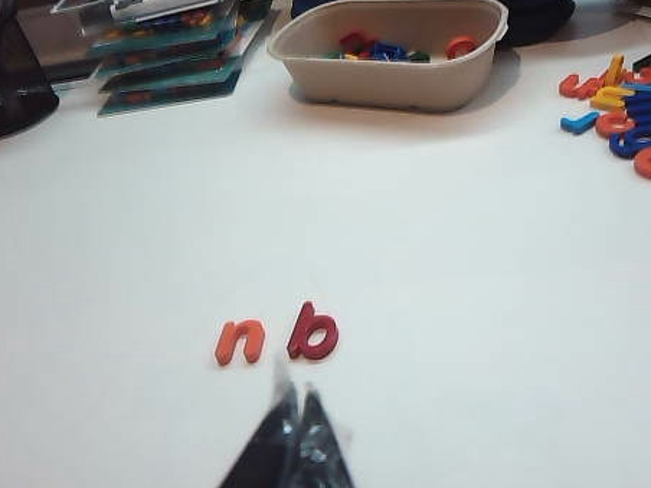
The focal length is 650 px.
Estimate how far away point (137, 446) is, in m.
0.297
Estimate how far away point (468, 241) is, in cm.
36.5
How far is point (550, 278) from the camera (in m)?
0.331
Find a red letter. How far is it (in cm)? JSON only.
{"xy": [311, 321], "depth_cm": 33.3}
